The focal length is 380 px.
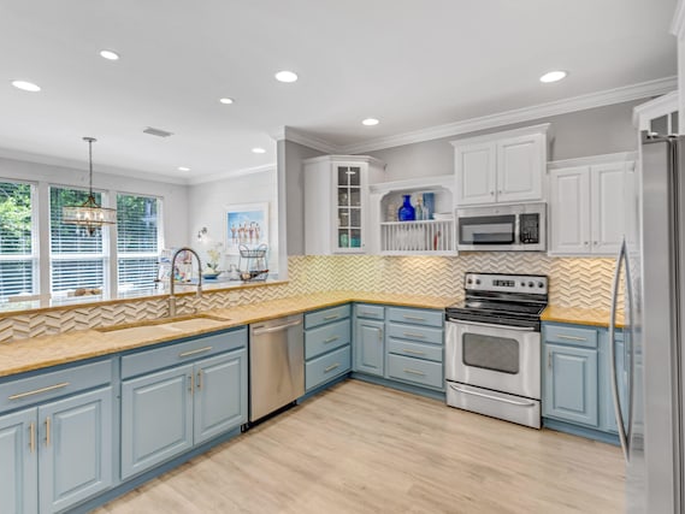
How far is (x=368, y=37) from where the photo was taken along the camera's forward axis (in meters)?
2.32

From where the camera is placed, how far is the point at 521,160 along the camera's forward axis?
3222 mm

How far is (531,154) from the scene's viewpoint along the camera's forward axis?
318cm

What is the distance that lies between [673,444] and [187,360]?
2443 mm

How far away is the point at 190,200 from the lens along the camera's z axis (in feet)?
24.5

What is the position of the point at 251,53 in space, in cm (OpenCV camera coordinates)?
(-60, -133, 250)

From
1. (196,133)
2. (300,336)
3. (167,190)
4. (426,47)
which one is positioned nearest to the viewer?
(426,47)

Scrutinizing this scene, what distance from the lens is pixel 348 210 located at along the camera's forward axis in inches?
166

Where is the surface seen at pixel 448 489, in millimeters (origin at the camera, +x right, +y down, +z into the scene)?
(633, 1387, 2272)

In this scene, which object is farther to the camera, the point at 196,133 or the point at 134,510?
the point at 196,133

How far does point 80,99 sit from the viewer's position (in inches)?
130

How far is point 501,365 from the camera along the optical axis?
10.2ft

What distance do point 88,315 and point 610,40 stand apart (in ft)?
12.4

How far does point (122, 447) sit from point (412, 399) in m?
2.39

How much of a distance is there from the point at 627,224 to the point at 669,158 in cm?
27

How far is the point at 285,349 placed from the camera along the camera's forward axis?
3.27 m

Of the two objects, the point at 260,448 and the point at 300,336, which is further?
the point at 300,336

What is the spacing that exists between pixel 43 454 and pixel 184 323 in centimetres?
122

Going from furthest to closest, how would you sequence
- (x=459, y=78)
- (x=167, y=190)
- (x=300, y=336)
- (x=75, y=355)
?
(x=167, y=190)
(x=300, y=336)
(x=459, y=78)
(x=75, y=355)

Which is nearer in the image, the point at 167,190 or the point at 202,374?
the point at 202,374

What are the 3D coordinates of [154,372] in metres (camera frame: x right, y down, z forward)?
(-1.15, 0.71, 2.34)

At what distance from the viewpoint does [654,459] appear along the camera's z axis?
3.56 feet

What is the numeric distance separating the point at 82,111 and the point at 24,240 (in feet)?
9.38
